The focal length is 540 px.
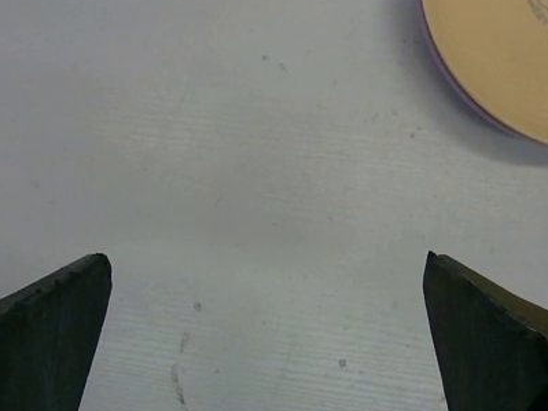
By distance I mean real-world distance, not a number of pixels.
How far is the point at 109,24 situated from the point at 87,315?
0.786ft

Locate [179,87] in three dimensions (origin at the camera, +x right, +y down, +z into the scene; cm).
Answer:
(-5.7, -7.1, 32.4)

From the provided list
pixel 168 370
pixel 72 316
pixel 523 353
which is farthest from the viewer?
pixel 168 370

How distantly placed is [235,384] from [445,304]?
0.216 metres

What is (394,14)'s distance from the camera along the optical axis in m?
0.328

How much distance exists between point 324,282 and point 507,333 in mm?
231

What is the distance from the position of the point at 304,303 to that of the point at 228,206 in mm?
73

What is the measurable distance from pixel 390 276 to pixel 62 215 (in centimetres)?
19.9

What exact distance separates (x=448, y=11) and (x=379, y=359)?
0.212m

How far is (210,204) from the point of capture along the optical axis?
321 mm

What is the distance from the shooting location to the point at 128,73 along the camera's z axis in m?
0.324

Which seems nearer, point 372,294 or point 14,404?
point 14,404

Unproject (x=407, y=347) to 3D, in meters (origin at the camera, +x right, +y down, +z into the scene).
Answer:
(0.080, 0.085, 0.319)

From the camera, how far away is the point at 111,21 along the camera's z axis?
325 millimetres

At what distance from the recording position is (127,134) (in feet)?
1.056

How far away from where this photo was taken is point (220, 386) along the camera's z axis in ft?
1.037

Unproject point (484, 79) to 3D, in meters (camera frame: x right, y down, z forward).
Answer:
(0.125, -0.075, 0.313)

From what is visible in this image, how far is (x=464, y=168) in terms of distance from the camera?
0.325m

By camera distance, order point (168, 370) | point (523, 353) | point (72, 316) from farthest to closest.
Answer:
point (168, 370) → point (72, 316) → point (523, 353)

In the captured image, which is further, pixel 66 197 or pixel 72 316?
pixel 66 197

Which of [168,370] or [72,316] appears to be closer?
[72,316]

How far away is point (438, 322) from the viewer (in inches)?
5.20

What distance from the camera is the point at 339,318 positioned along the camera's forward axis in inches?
12.57
